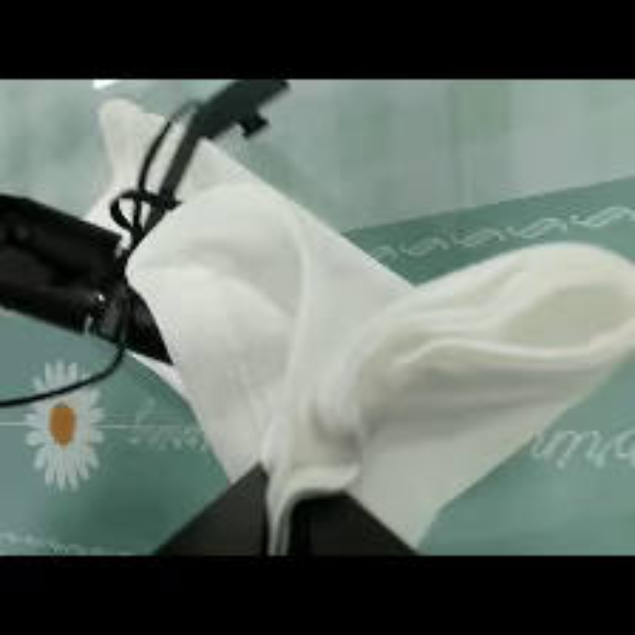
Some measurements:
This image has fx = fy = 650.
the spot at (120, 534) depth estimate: 21.7 in.
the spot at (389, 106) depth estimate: 17.0 in.
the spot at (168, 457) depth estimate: 20.9 in.
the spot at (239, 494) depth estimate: 6.6 in.
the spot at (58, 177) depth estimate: 25.2 in.
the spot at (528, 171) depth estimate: 15.0 in.
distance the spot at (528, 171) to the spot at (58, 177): 17.8 in.
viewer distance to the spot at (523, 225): 15.0 in.
